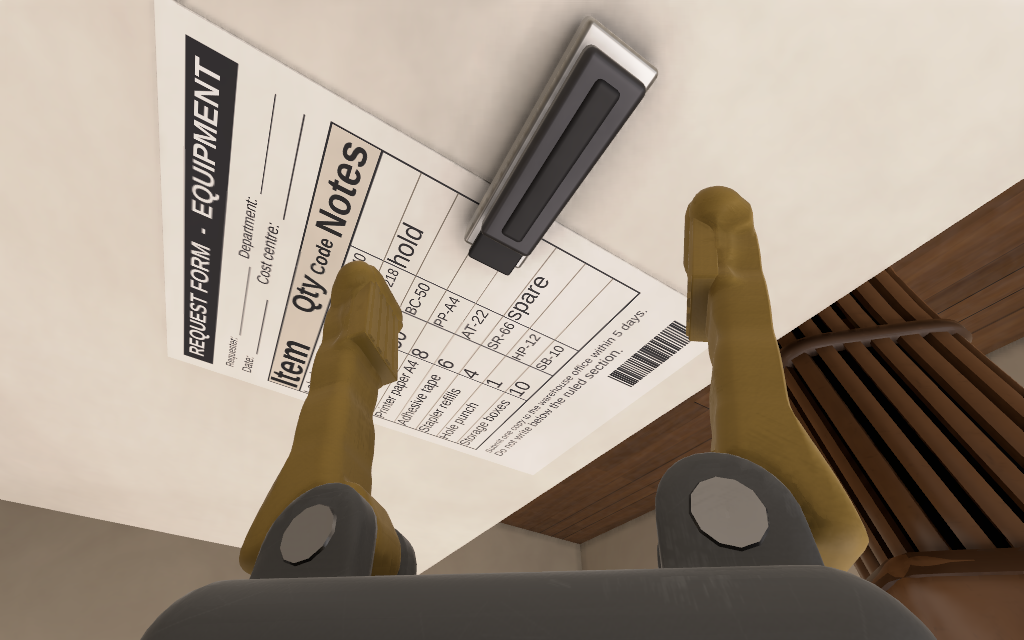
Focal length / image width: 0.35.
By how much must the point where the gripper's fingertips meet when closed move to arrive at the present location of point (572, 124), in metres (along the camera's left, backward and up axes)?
(-0.023, -0.048, 0.072)

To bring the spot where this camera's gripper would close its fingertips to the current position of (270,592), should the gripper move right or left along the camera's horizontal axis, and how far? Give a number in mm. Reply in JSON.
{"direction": "left", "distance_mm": 35}

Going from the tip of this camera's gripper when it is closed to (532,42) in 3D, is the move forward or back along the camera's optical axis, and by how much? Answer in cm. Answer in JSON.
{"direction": "forward", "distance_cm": 5.6}

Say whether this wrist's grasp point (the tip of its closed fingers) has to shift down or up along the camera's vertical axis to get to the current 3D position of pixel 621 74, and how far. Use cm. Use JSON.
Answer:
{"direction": "up", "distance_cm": 8.8}

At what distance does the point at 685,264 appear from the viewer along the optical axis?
12.3 centimetres

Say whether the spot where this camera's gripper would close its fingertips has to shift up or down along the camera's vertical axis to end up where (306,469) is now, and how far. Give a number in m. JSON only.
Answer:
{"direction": "down", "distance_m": 0.050}

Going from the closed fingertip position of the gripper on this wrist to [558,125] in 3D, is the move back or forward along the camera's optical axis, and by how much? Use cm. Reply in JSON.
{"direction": "forward", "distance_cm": 5.0}

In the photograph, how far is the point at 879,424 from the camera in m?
0.498

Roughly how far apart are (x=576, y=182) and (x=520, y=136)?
39mm

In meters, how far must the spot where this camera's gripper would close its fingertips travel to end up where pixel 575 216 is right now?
0.130

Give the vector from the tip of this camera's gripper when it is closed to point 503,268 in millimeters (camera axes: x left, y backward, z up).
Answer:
(11, -112, 13)

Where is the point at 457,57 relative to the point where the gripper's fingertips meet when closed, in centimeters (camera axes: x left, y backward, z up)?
(3.3, -6.1, 11.2)

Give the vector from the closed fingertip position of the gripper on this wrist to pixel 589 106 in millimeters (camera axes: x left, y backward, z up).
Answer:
(-30, -43, 77)

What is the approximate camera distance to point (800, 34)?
0.184 meters

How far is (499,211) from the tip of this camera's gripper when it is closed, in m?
0.090

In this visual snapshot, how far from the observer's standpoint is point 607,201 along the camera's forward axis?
243 mm

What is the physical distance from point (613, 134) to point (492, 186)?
71mm

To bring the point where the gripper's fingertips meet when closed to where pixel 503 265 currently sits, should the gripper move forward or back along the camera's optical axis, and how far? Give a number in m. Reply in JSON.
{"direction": "forward", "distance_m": 0.110}

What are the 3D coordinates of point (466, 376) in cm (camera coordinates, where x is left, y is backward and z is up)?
(4.2, -36.0, -5.2)

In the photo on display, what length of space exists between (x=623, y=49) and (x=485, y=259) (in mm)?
127
